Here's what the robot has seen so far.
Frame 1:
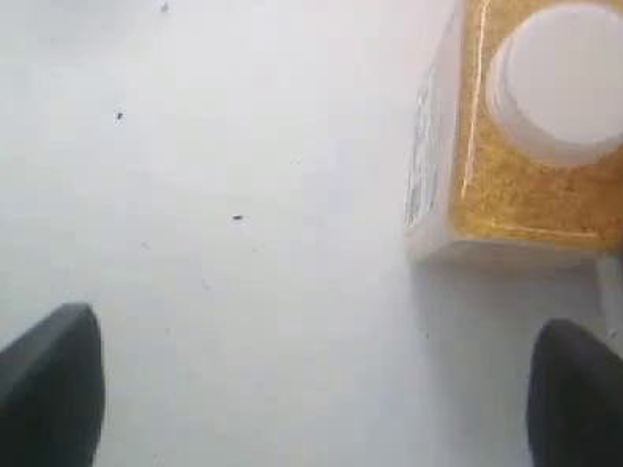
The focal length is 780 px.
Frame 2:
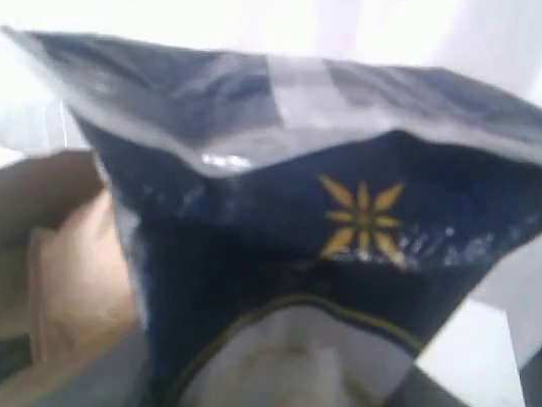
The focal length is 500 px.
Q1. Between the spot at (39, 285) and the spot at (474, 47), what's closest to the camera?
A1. spot at (39, 285)

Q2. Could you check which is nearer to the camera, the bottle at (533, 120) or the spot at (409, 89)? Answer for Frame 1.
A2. bottle at (533, 120)

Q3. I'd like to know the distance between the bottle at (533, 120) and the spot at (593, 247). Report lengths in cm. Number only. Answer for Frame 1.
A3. 4.1

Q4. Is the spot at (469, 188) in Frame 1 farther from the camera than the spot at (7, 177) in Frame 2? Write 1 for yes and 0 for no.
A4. 0

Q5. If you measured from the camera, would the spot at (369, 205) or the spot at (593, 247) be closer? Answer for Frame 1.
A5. spot at (593, 247)

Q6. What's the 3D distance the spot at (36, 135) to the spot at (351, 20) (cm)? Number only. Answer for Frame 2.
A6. 58.4

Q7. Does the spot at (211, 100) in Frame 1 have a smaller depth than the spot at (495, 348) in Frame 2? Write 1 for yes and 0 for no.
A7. 1

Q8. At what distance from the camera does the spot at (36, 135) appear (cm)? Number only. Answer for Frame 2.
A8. 87.5

